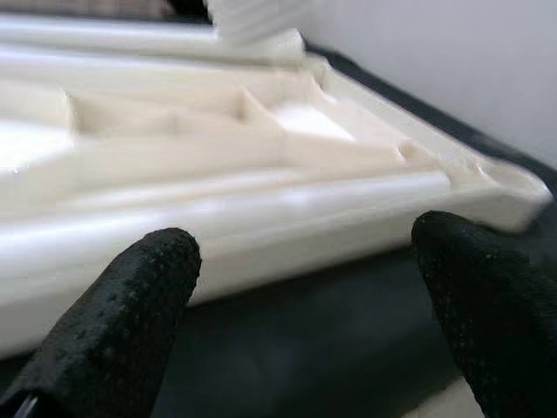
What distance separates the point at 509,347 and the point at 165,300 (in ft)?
0.217

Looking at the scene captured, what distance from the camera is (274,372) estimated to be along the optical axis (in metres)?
0.142

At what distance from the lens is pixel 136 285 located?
0.221ft

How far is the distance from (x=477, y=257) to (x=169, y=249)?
67 mm

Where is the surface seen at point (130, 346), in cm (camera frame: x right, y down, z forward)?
(-2.7, 2.4, 6.1)

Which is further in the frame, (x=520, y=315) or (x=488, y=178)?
(x=488, y=178)

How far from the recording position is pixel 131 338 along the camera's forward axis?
0.062 m

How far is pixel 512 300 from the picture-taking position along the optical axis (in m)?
0.063

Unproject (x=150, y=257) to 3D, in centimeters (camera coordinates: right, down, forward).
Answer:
(-2.9, 1.1, 7.7)

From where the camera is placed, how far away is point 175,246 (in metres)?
0.085

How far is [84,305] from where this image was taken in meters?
0.062

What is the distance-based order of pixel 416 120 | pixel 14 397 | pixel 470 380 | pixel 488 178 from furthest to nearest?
pixel 416 120
pixel 488 178
pixel 470 380
pixel 14 397

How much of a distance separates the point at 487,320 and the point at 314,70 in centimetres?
40.6

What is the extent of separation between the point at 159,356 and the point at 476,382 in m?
0.063

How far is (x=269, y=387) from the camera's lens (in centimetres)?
13.7

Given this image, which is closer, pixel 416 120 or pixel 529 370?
pixel 529 370

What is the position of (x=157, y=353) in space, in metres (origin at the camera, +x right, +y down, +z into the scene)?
(-0.025, 0.029, 0.070)

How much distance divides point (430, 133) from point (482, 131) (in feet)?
0.711

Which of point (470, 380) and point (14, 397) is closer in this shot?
point (14, 397)

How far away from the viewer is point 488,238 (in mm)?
76

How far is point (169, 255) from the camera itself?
0.082 meters

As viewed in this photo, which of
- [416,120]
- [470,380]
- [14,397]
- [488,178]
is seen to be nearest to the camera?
[14,397]
